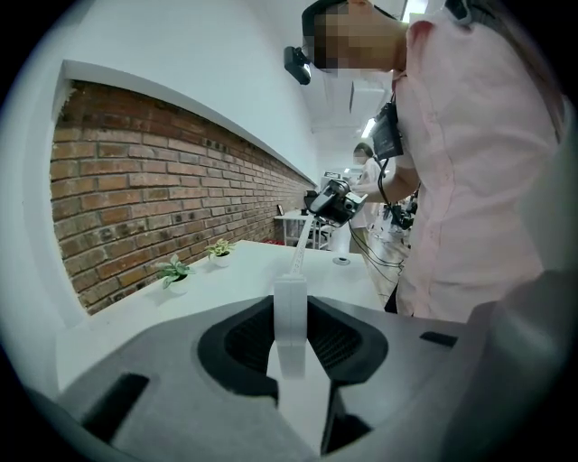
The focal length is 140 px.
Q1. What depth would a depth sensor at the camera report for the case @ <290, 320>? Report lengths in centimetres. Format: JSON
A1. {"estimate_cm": 9}

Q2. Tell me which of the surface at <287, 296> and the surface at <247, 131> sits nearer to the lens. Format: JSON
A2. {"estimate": "surface at <287, 296>"}

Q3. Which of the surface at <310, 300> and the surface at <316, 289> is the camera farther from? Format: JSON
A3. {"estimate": "surface at <316, 289>"}

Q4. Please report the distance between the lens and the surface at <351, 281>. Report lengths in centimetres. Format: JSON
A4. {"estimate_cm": 37}

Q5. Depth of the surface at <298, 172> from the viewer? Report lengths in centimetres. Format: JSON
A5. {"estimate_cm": 177}

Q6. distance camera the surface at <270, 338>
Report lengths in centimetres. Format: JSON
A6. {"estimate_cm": 9}

